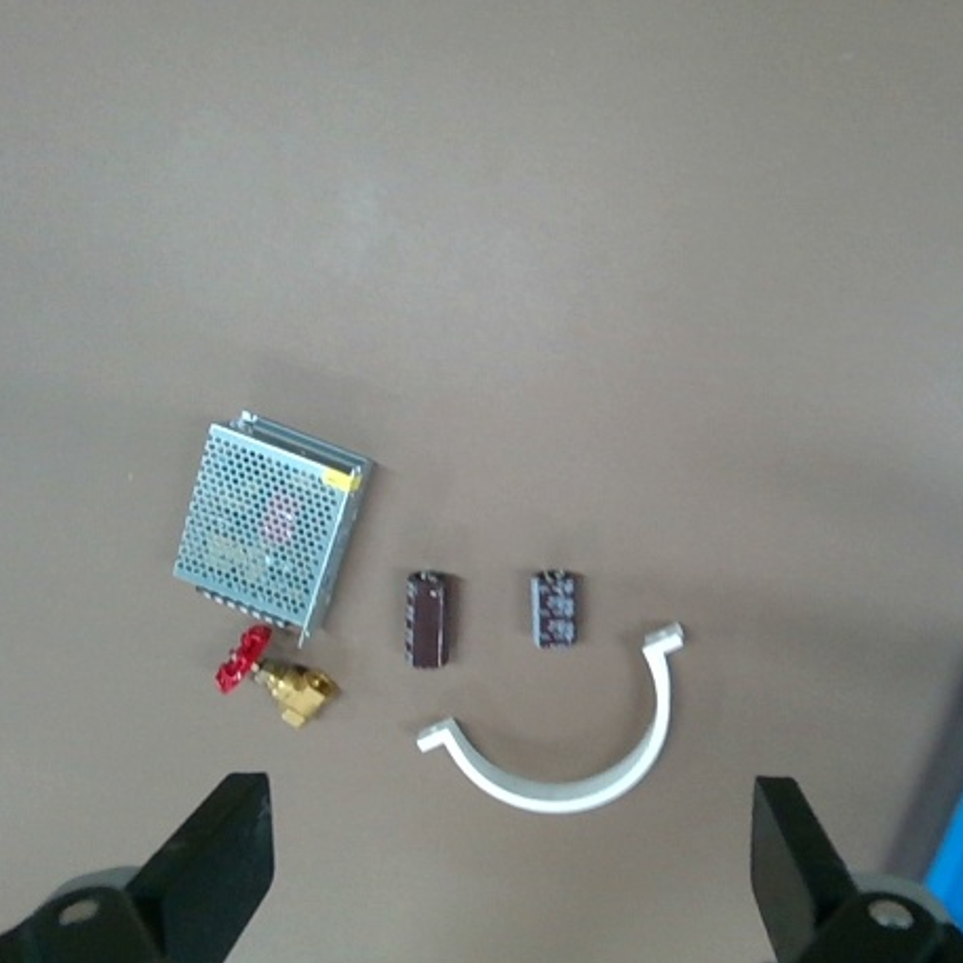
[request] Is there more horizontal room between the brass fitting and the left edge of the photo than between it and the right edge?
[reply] No
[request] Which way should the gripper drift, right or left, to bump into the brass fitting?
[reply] Left
